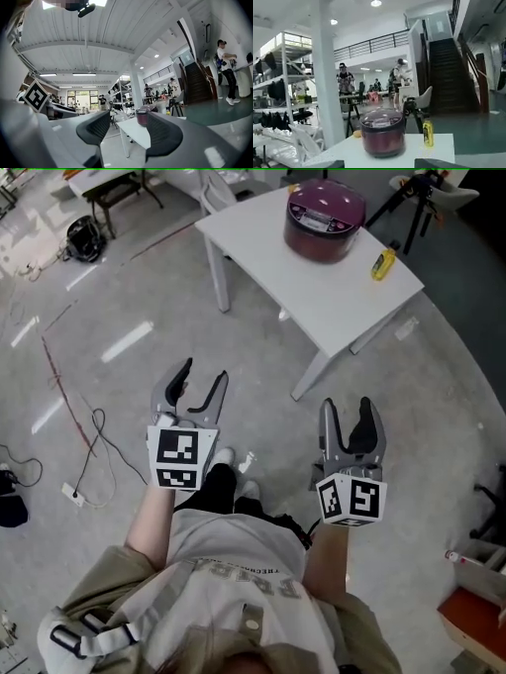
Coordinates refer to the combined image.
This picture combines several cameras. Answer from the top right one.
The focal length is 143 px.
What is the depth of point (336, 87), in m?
2.059
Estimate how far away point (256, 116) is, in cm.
207.4
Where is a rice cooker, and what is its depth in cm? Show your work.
Pixel: (383, 135)
Edges: (361, 133), (404, 133)
Span in pixels = 404 - 361 = 43 px
Real span ≈ 21.9 cm
Depth = focal length · real span / span in pixels = 143 · 21.9 / 43 = 72.8 cm
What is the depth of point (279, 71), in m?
1.739
